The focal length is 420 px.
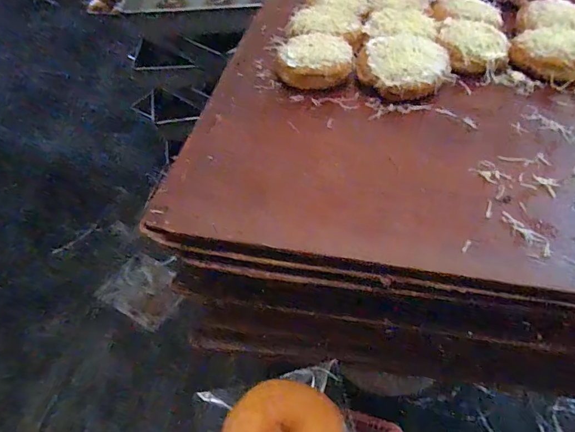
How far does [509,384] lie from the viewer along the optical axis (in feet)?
2.462

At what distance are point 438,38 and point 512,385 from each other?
0.622 m

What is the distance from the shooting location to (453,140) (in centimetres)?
42.0

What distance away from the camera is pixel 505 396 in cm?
74.4

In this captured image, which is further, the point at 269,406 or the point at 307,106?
the point at 307,106

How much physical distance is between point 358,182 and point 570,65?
31.9 cm

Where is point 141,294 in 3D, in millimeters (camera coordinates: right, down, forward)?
(-323, 174, 929)

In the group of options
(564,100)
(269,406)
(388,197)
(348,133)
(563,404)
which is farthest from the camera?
(563,404)

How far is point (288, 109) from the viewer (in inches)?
17.59

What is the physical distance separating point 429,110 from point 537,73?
0.551 ft

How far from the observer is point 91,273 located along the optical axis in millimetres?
930

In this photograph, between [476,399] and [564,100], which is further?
[476,399]

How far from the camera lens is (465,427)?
726mm

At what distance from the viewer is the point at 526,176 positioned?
0.380 metres

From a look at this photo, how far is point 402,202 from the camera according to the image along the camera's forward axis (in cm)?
37.4

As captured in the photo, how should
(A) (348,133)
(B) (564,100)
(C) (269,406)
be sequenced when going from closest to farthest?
(C) (269,406), (A) (348,133), (B) (564,100)

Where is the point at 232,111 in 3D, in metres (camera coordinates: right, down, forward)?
(-0.056, -0.108, 0.431)

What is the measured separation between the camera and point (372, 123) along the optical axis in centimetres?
44.0

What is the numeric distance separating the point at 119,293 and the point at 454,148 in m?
0.777

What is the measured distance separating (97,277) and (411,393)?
69.3cm

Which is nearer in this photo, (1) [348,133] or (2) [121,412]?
(1) [348,133]

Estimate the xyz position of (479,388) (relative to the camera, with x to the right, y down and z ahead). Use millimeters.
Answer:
(355, 317, 759)

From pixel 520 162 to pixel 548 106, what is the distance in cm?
12.1
